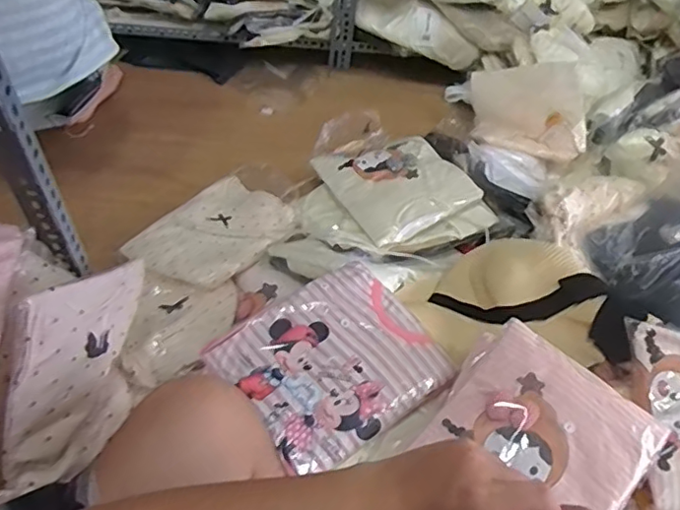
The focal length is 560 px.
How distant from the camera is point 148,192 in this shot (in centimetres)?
109.8

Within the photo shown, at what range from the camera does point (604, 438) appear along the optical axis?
2.052 feet

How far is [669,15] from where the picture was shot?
1281 mm

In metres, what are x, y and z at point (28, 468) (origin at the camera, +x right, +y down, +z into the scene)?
(-0.329, 0.225, 0.595)

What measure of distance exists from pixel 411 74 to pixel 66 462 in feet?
3.771

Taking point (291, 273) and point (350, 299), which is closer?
point (350, 299)

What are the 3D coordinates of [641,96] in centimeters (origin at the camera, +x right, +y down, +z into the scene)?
(62.2, -32.7, 116.4)

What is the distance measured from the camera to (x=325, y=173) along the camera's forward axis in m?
1.078

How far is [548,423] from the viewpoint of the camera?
2.095ft

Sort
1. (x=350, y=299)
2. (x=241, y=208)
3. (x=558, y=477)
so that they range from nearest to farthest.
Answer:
1. (x=558, y=477)
2. (x=350, y=299)
3. (x=241, y=208)

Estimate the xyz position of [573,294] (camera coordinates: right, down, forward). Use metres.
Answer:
(0.346, 0.059, 0.836)

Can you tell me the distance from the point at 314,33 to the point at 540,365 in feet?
3.302

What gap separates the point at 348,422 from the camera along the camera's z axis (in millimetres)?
679

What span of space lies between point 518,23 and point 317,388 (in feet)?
3.231

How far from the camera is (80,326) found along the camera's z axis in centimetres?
61.4

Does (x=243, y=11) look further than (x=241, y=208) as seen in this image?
Yes

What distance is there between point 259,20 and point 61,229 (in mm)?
837

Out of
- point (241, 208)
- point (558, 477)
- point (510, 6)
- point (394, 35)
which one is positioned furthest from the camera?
point (394, 35)

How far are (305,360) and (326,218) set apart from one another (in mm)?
340

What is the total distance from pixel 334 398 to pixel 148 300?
34.5cm

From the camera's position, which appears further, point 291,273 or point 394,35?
point 394,35

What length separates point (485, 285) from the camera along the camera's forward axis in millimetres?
893

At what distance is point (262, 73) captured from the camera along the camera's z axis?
4.611ft
